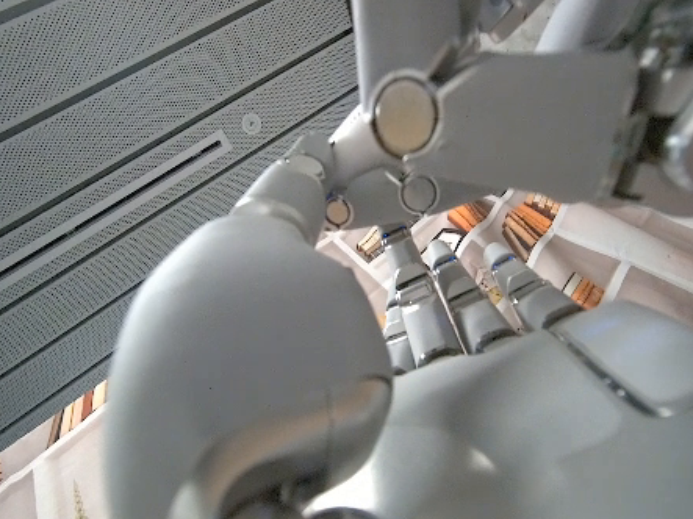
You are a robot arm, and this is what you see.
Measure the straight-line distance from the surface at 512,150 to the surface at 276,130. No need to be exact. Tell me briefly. About 1.5 m.
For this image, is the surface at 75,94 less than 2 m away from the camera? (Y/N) Y
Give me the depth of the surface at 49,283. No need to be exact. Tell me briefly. I'd say 1.3 m.
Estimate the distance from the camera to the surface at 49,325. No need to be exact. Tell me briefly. 1.4 m, roughly.
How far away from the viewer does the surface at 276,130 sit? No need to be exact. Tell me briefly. Somewhere near 1.4 m.
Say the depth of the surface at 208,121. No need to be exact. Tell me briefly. 1.3 m from the camera.
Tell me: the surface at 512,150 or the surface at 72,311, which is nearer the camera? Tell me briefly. The surface at 512,150, I think.
